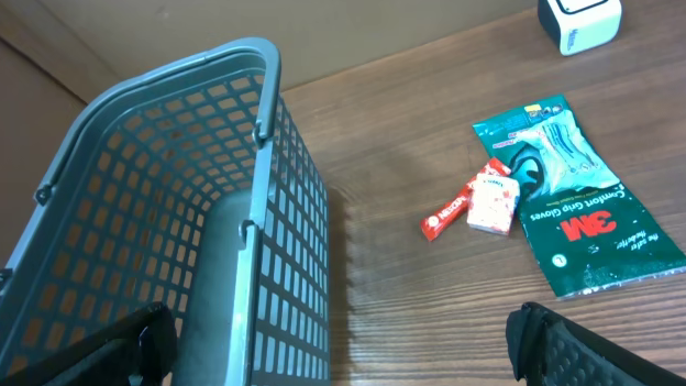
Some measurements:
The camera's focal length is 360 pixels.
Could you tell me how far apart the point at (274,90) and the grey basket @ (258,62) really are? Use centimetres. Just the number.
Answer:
8.2
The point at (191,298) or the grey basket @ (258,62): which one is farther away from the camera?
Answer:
point at (191,298)
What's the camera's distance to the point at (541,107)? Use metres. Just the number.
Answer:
0.541
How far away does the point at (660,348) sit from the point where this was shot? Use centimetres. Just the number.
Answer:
36.6
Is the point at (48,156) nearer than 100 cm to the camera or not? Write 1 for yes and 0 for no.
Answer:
1
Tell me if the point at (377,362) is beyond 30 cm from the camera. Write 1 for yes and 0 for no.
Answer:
1
